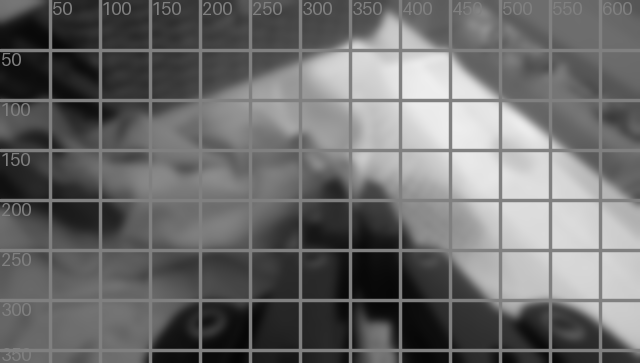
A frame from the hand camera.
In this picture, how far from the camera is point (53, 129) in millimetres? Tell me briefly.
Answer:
About 256 millimetres.
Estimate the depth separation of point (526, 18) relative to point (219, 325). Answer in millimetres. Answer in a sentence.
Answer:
Point (526, 18) sits 1381 millimetres further back.
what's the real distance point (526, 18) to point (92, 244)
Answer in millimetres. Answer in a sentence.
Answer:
I'd say 1791 millimetres.
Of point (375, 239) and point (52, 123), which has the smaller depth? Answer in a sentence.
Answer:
Point (375, 239) is closest.
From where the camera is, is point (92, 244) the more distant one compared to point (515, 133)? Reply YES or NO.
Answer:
NO
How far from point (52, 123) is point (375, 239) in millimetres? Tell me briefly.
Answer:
296 millimetres or so.
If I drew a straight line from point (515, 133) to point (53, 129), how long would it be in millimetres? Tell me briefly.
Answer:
Just about 452 millimetres.
